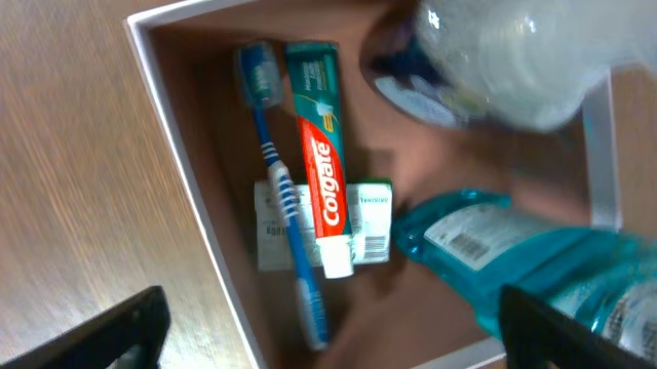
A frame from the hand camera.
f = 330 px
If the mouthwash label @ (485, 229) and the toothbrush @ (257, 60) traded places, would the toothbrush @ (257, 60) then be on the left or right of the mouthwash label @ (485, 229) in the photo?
right

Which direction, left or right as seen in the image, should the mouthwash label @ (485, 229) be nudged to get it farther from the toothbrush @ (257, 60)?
right

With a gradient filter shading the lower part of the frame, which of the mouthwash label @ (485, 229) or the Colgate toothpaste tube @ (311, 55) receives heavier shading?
the mouthwash label

